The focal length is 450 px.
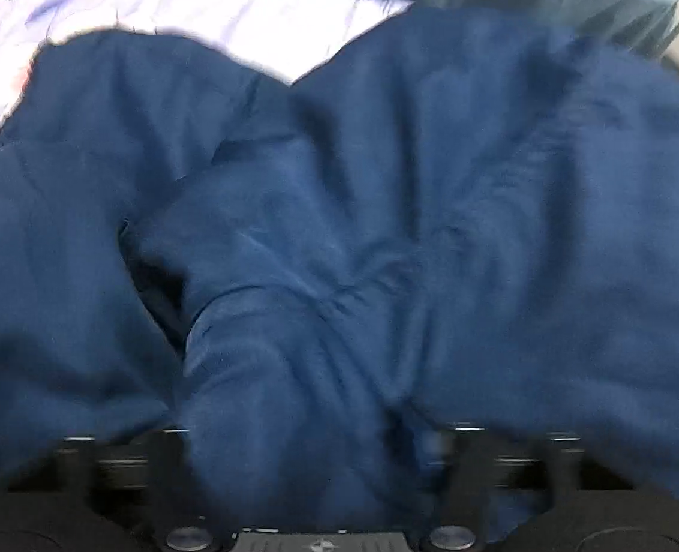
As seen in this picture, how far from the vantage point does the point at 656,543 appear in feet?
0.150

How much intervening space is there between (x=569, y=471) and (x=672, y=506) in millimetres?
24

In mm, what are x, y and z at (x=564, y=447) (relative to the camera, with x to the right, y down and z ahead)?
(48, 35, 82)

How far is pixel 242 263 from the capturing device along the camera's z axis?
0.122m

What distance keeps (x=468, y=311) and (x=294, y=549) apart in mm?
102

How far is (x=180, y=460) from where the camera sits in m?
0.078

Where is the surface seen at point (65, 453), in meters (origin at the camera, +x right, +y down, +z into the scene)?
(-0.056, 0.036, 0.074)

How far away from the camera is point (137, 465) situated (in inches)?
2.94

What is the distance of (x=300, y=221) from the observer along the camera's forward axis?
0.432 feet

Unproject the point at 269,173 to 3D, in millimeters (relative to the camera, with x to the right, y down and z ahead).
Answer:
(-22, -32, 137)

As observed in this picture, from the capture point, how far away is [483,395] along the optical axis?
0.125 metres

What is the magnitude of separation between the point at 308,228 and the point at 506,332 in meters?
0.071

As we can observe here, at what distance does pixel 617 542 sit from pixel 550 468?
0.027 meters

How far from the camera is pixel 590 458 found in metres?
0.077

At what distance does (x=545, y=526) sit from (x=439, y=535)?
0.017 metres

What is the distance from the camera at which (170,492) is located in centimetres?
6.7

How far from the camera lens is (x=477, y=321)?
139 mm
